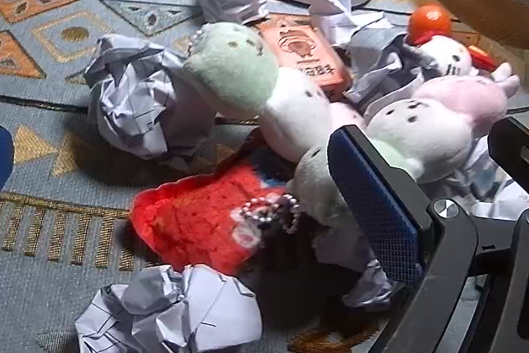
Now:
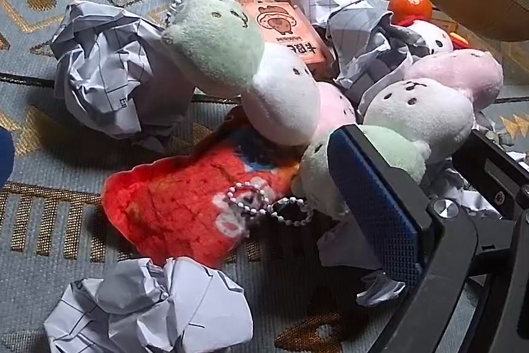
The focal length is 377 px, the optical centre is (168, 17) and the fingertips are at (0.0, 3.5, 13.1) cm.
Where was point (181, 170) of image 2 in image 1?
[203, 187]
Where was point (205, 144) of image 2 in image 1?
[226, 163]
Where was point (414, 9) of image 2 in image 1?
[433, 24]
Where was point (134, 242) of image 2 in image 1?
[159, 252]
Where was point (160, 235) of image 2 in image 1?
[183, 245]
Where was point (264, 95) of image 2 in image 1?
[278, 117]
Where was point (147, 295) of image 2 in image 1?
[166, 296]
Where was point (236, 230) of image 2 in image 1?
[252, 241]
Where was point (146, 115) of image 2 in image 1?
[171, 137]
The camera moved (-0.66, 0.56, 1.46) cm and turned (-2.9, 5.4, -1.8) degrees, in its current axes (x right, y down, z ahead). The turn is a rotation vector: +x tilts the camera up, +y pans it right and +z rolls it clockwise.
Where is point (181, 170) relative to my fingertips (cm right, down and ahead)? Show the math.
Match in image 1: (203, 187)
Lens distortion: too large to triangulate
Depth ≈ 14.0 cm
Right of the camera ≈ 0.5 cm
Down from the camera ≈ 6.0 cm
From the fingertips = (right, down, depth) - fingertips = (0.5, 6.0, 14.0) - (0.0, 3.5, 13.1) = (0.5, 2.5, 0.9) cm
If I closed now, would that point be between the fingertips? no
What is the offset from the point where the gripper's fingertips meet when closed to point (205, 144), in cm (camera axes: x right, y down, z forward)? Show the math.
Match in image 1: (226, 163)
Lens distortion: too large to triangulate
Depth ≈ 15.2 cm
Right of the camera ≈ 1.6 cm
Down from the camera ≈ 5.3 cm
From the fingertips = (right, down, depth) - fingertips = (1.6, 5.3, 15.2) - (0.0, 3.5, 13.1) = (1.6, 1.8, 2.1) cm
If I closed now, would that point be between the fingertips? no
